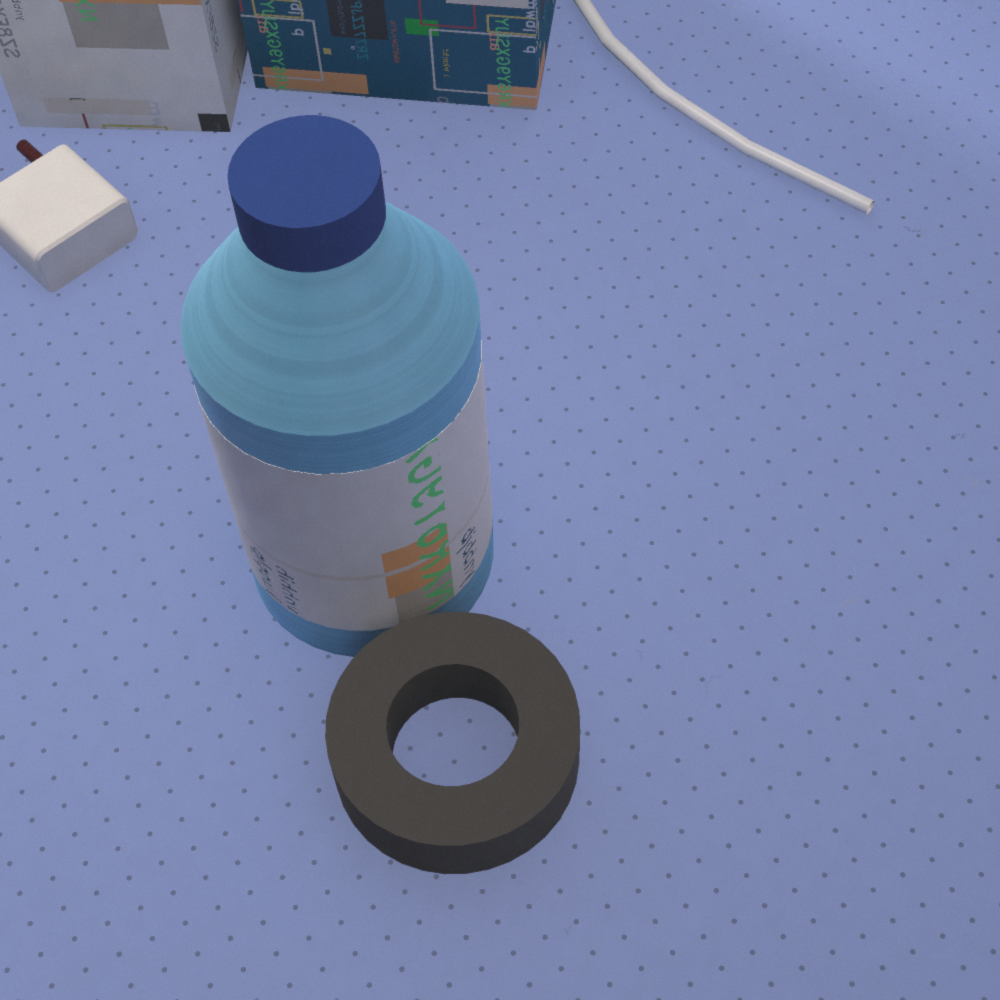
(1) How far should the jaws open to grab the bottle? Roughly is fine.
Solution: 6 cm.
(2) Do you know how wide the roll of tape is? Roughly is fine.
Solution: 6 cm.
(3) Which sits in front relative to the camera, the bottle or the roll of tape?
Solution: The bottle.
